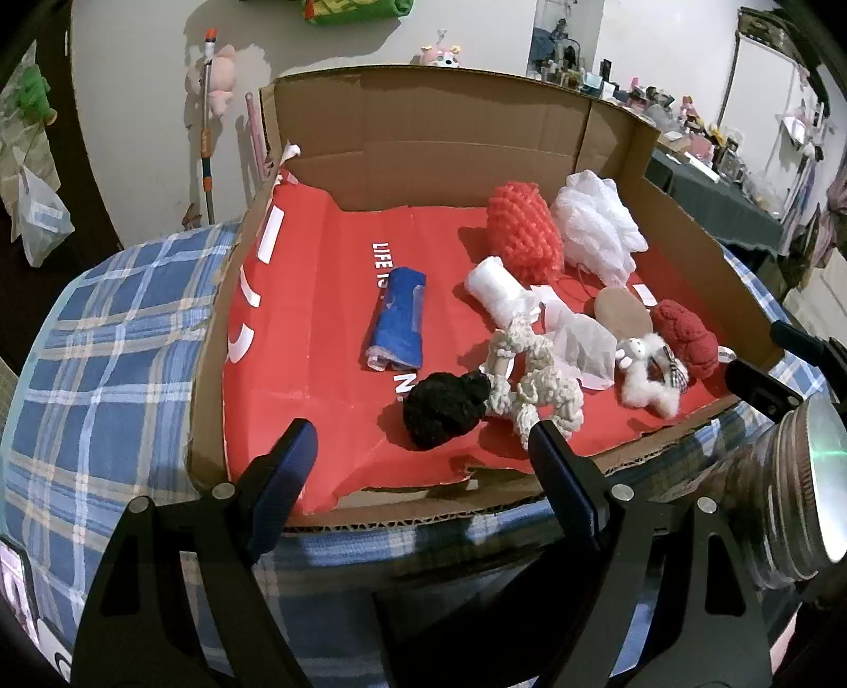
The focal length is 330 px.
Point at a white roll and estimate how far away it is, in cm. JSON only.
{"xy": [495, 289], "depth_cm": 19.7}
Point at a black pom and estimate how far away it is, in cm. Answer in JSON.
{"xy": [442, 410], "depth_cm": 13.2}
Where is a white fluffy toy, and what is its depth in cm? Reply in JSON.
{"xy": [649, 379], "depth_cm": 17.2}
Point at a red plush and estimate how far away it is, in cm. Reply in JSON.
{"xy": [686, 336], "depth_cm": 18.0}
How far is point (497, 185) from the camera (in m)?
0.286
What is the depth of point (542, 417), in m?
0.144
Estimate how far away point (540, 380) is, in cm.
14.5
